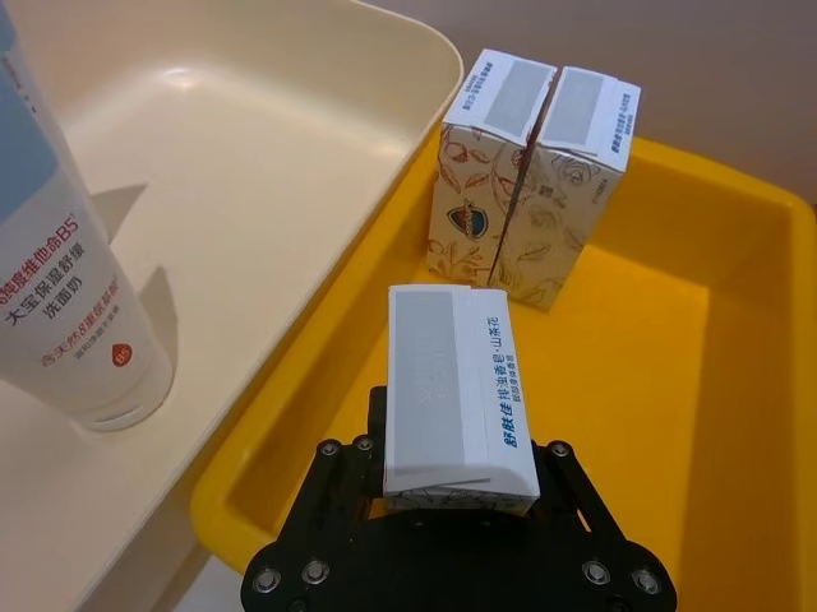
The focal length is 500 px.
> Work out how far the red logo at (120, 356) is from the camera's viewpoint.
It's 19.0 centimeters away.
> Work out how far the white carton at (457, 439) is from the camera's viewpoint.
It's 12.4 centimeters away.
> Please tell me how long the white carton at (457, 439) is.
My estimate is 6.2 centimeters.
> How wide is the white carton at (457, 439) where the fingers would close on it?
Looks like 3.6 centimeters.
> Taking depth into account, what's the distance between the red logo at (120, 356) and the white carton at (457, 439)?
About 14.0 centimeters.
